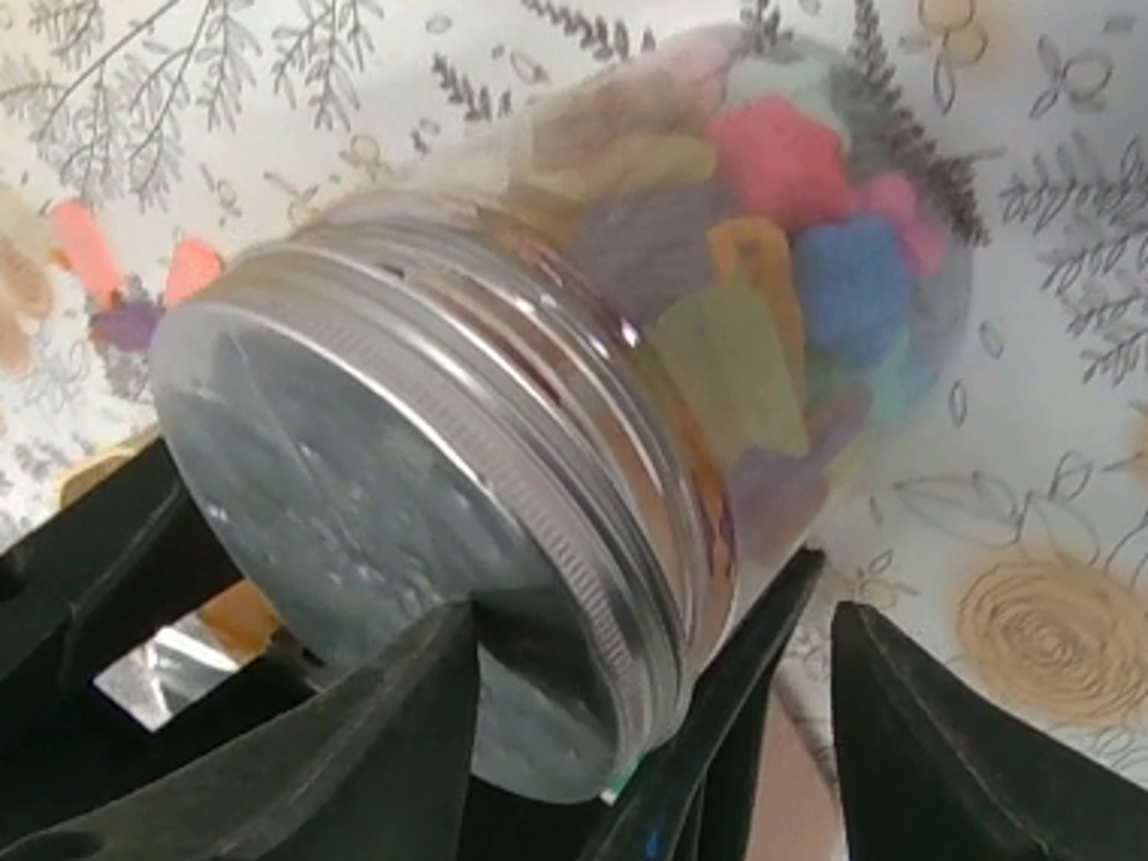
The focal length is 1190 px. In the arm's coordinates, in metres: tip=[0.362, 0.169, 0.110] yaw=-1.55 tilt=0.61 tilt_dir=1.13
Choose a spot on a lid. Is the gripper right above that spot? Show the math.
Lid: at (391, 466)
Where the gripper would land: (651, 634)
Gap right in the picture ≈ -0.023 m
Gap up in the picture ≈ 0.026 m
Picture right, in the arm's axes = (cos(yaw), sin(yaw)) = (cos(-1.55), sin(-1.55)) = (0.021, -1.000)
Picture up, in the arm's axes = (-sin(yaw), cos(yaw)) = (1.000, 0.021)
Move = gap right × picture right + gap up × picture up = -0.023 × (0.021, -1.000) + 0.026 × (1.000, 0.021) = (0.026, 0.024) m
New position = tip + move = (0.362, 0.169) + (0.026, 0.024) = (0.388, 0.193) m
Distance to move = √(0.026² + 0.024²) = 0.035 m
Lined up (within 0.02 m)? 0.035 ≥ 0.02, so no
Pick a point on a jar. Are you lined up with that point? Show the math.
Jar: at (563, 379)
Where the gripper would land: (651, 634)
Gap right in the picture ≈ -0.007 m
Gap up in the picture ≈ 0.037 m
Picture right, in the arm's axes = (cos(yaw), sin(yaw)) = (cos(-1.55), sin(-1.55)) = (0.021, -1.000)
Picture up, in the arm's axes = (-sin(yaw), cos(yaw)) = (1.000, 0.021)
Move = gap right × picture right + gap up × picture up = -0.007 × (0.021, -1.000) + 0.037 × (1.000, 0.021) = (0.037, 0.008) m
New position = tip + move = (0.362, 0.169) + (0.037, 0.008) = (0.399, 0.177) m
Distance to move = √(0.037² + 0.008²) = 0.038 m
Lined up (within 0.02 m)? 0.038 ≥ 0.02, so no
